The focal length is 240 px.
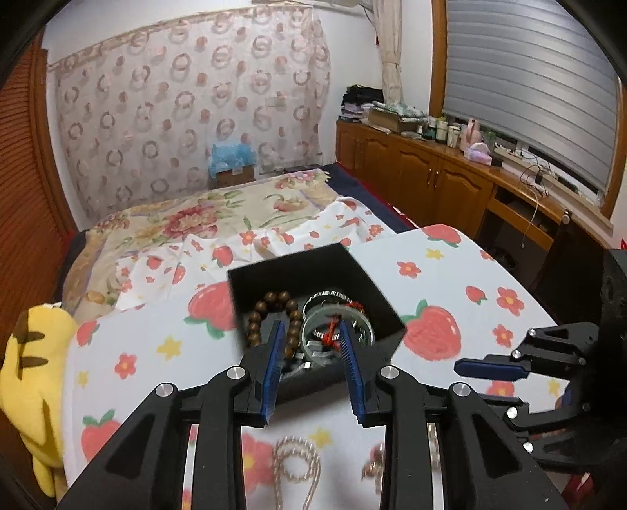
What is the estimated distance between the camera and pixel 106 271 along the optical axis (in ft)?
2.123

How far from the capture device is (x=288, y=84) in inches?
60.75

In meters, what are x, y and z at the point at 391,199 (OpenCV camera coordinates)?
(0.585, -0.506, 1.684)

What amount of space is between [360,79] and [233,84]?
45.23 inches

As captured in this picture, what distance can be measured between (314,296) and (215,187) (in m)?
1.810

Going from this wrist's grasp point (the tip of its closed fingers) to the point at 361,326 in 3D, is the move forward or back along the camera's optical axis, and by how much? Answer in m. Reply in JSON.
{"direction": "forward", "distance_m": 0.100}

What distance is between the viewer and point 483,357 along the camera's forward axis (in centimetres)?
21.0

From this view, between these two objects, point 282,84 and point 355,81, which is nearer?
point 282,84

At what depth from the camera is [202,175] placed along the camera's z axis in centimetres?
174.0

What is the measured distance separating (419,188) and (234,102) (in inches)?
60.24

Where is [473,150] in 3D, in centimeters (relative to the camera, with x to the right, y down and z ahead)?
(91.2, -66.4, 103.2)

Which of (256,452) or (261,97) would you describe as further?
(261,97)

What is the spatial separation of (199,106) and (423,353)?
201.3 cm

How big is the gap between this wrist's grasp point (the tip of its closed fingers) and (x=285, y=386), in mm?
62

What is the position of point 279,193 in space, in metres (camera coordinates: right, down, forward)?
(-0.166, -0.367, 1.162)

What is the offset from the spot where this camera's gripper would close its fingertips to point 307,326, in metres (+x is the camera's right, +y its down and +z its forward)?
(-0.005, 0.022, 0.093)

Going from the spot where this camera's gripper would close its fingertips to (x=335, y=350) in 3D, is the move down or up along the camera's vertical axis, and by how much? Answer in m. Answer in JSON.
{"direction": "down", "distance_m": 0.044}

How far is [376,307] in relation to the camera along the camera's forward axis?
222mm

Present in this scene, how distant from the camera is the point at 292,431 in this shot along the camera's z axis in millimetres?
168

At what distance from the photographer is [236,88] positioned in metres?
1.422

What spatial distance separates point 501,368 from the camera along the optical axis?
0.117 metres

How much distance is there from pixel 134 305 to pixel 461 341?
0.743 metres

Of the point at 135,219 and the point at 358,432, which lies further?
the point at 135,219

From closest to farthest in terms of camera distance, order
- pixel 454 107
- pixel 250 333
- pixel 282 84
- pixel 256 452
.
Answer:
pixel 256 452, pixel 250 333, pixel 454 107, pixel 282 84

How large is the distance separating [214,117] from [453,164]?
1718mm

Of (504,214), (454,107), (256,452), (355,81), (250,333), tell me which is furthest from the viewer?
(355,81)

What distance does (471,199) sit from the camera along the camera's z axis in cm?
107.3
